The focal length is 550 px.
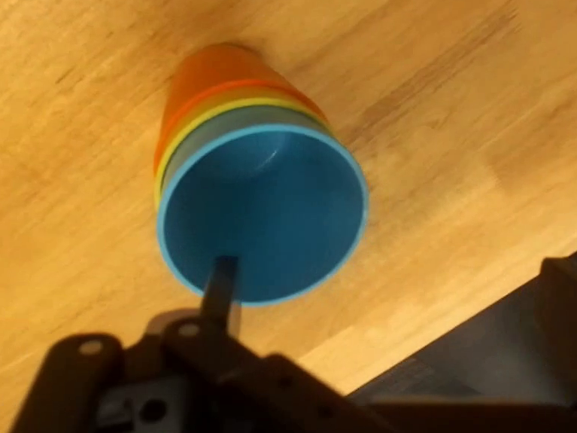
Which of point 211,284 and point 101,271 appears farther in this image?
point 101,271

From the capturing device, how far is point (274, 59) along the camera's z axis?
0.295m

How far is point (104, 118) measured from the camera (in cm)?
29.2

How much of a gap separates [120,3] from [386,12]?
0.137 metres

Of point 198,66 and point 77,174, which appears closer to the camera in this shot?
point 198,66

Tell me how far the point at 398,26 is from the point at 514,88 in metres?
0.092

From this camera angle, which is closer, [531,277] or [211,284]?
[211,284]

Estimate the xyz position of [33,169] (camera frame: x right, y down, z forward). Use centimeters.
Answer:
(-13.9, -2.5, 29.9)

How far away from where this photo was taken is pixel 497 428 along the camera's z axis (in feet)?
0.296

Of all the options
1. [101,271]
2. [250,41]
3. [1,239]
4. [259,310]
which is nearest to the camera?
[250,41]

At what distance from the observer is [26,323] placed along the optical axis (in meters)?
0.356

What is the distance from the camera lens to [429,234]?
0.394 m

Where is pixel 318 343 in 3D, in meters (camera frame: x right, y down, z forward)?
(0.023, 0.099, 0.432)

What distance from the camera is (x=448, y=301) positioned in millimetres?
439

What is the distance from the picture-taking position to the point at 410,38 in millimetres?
306

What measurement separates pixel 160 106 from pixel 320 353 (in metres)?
0.240

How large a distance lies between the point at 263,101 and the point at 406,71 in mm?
151

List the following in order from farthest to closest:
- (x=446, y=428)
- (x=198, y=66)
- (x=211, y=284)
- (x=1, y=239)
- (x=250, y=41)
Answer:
(x=1, y=239) → (x=250, y=41) → (x=198, y=66) → (x=211, y=284) → (x=446, y=428)

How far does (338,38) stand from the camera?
297mm

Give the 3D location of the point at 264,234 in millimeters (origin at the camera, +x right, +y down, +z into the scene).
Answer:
(-11, 8, 243)

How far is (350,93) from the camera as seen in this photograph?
0.317 meters

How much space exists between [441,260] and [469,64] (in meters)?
0.151

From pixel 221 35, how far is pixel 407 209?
17.3 centimetres
